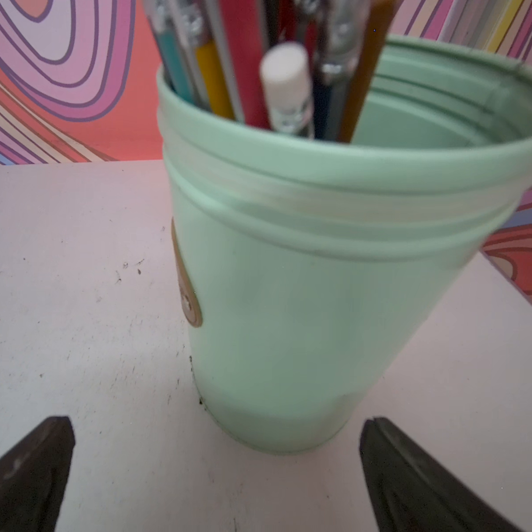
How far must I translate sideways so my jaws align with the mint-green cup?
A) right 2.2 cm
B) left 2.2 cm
A

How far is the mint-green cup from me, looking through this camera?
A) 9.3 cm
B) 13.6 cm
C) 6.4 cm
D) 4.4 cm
C

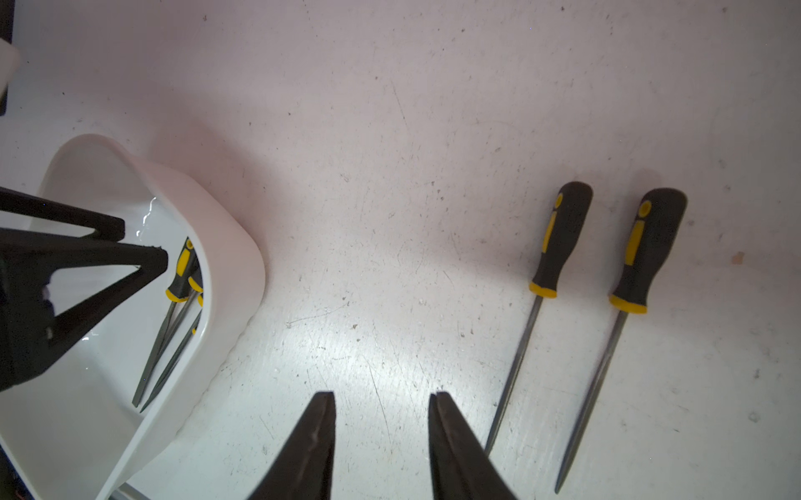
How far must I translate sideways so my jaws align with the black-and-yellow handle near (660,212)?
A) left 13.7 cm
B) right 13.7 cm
B

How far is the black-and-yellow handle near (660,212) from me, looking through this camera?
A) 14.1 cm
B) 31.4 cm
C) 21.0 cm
A

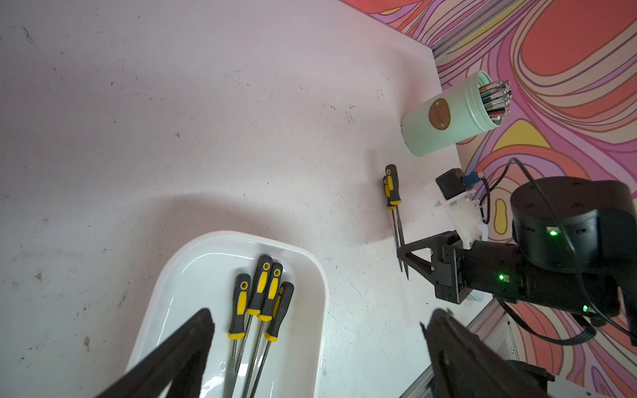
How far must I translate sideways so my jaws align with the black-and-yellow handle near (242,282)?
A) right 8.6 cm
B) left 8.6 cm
B

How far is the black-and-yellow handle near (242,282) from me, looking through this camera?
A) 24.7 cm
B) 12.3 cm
A

